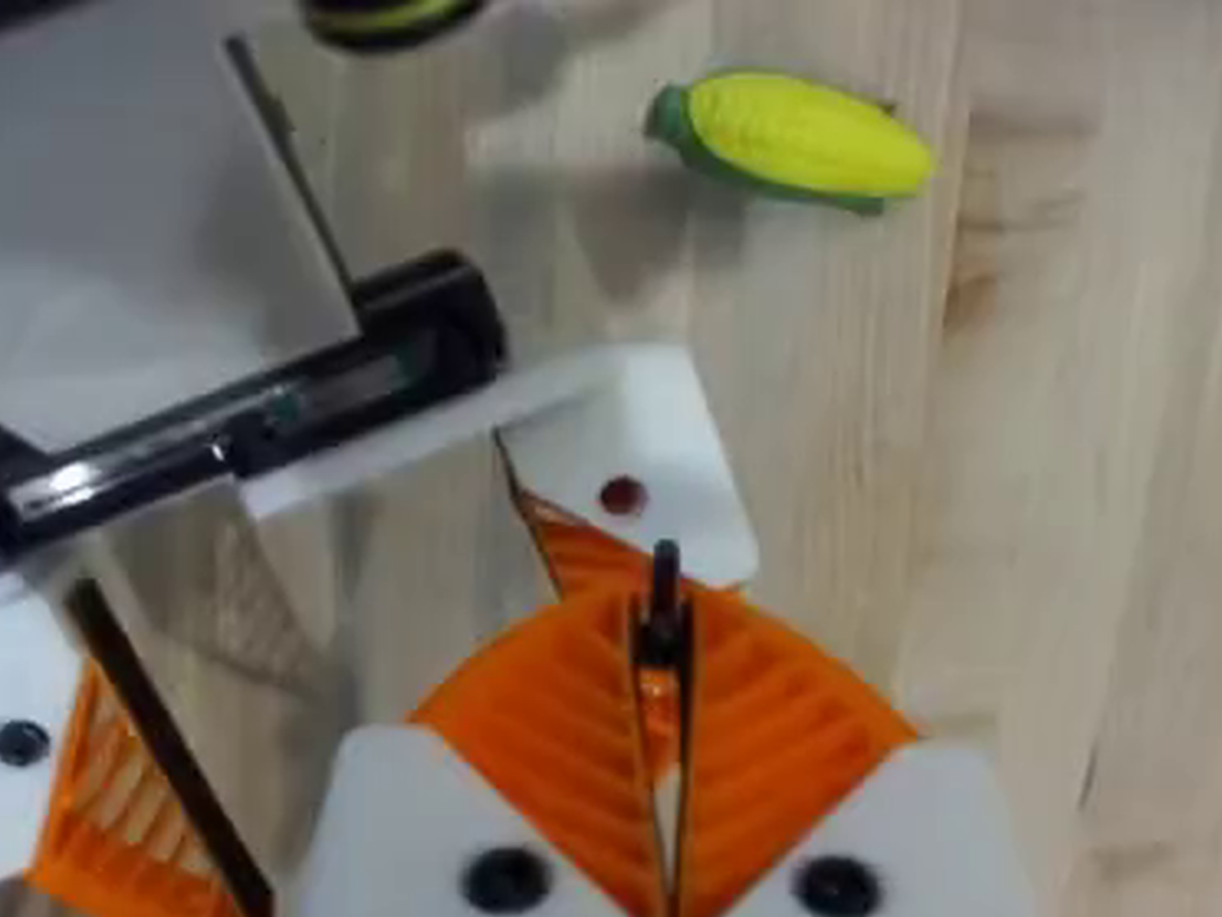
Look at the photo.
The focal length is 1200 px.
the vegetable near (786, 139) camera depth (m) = 0.362
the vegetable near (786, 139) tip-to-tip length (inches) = 3.6
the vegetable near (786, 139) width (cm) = 3.5
